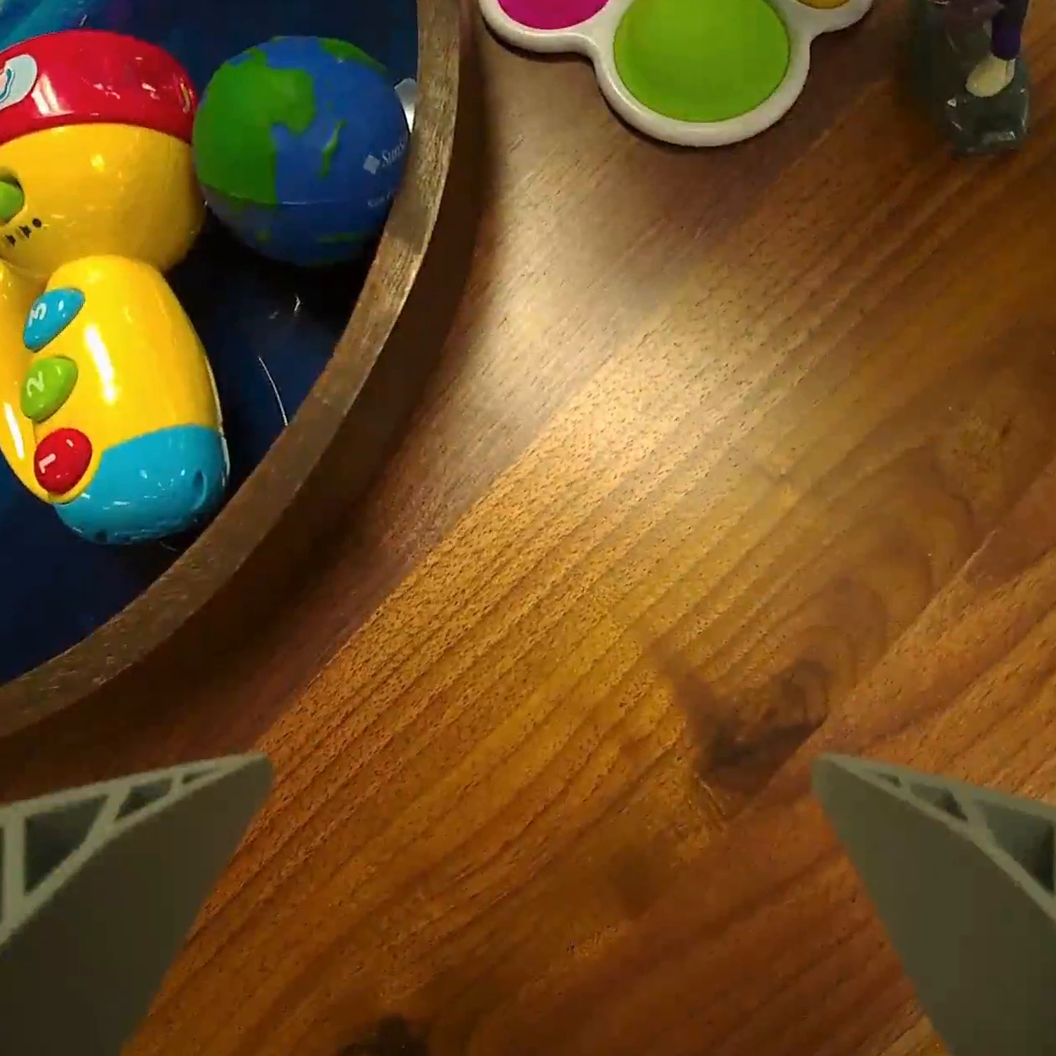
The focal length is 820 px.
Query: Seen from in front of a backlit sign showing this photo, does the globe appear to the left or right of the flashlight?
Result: Right
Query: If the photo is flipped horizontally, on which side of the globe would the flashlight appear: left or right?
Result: Right
